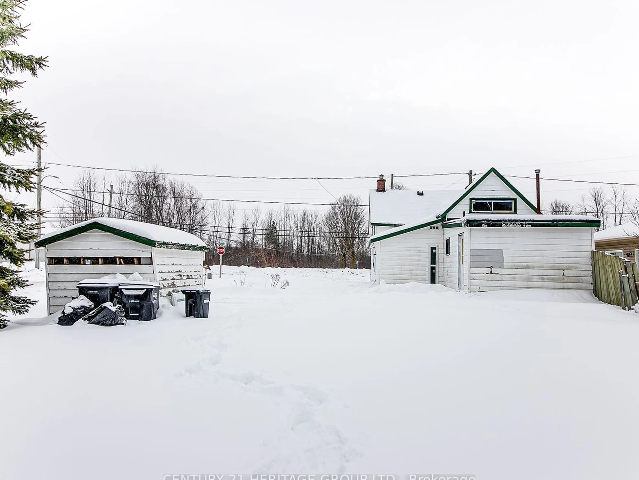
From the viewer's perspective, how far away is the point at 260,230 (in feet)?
158

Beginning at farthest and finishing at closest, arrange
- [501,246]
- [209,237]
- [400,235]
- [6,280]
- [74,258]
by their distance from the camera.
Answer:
[209,237]
[400,235]
[501,246]
[74,258]
[6,280]

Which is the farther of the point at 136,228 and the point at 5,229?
the point at 136,228

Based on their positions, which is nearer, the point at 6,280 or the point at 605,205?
the point at 6,280

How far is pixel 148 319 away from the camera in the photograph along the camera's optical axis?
7.62m

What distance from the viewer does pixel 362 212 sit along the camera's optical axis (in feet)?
146

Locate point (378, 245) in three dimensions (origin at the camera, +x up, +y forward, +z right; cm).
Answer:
(-28, 1749, 299)

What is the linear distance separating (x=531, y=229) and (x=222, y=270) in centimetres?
2580

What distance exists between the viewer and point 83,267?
871 cm

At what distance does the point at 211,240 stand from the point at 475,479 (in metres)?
42.0

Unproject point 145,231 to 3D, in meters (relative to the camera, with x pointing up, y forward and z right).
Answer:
(0.21, 8.98, -4.54)

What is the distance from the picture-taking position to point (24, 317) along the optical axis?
9.05 meters

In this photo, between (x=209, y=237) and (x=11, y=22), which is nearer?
(x=11, y=22)

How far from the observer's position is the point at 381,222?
23.8 meters

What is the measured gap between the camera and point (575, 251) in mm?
11874

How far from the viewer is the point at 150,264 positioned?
880 centimetres

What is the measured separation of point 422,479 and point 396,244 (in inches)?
593

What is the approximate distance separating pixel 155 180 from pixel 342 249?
2247 centimetres

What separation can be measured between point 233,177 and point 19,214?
18.3 m

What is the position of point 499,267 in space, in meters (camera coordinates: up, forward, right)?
(-0.99, 12.14, 6.34)

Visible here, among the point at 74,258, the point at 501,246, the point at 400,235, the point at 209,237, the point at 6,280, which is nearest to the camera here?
the point at 6,280

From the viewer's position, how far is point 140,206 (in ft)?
119

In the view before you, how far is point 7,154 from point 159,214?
30.6 meters
